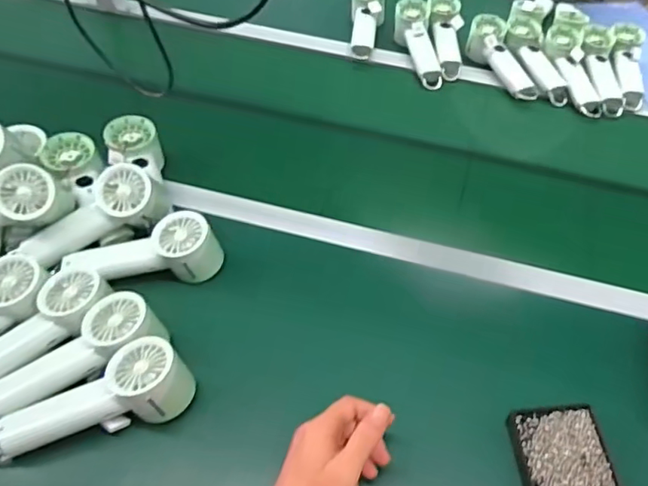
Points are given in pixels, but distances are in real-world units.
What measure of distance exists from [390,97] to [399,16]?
151 mm

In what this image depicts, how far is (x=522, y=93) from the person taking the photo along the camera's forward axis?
3.009 ft

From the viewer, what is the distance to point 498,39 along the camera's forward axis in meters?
0.966

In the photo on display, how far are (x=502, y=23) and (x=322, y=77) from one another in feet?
1.153

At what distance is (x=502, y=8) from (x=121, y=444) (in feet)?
3.267

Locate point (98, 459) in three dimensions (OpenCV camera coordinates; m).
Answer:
(-0.224, 0.220, 0.566)

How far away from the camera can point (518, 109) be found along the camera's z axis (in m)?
0.973

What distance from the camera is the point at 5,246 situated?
0.696 metres

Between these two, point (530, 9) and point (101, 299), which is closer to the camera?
point (101, 299)

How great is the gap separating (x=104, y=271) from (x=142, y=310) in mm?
75

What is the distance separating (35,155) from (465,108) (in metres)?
0.757

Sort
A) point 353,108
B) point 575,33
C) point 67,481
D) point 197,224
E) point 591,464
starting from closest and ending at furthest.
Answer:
point 591,464 → point 67,481 → point 197,224 → point 575,33 → point 353,108

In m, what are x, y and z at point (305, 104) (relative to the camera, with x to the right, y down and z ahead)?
(-0.029, -0.266, 1.070)

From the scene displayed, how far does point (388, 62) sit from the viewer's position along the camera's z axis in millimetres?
1037

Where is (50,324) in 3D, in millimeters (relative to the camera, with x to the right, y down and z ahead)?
(-279, 86, 596)

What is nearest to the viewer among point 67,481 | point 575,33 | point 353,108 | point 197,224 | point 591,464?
point 591,464

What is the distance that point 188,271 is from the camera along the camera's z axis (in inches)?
25.90

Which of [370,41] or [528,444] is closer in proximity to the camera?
[528,444]

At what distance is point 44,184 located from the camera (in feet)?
2.205

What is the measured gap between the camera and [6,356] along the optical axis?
0.592 meters

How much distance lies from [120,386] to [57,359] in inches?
3.56

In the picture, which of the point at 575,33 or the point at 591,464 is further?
the point at 575,33

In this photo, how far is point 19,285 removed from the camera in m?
0.615
